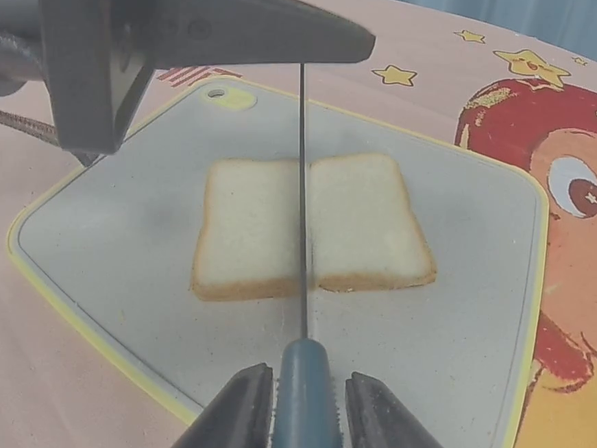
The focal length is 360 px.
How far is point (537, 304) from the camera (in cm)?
14.1
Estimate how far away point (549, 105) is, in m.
0.270
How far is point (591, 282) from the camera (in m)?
0.150
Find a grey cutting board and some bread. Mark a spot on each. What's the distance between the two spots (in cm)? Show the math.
Grey cutting board: pixel (109, 243), depth ~ 16.2 cm
Bread: pixel (369, 243), depth ~ 15.3 cm
Difference across the image ~ 12.6 cm
Depth difference = 16.2 - 15.3 = 0.9 cm
Distance = sqrt(difference across the image**2 + depth difference**2) = sqrt(12.6**2 + 0.9**2) = 12.6 cm
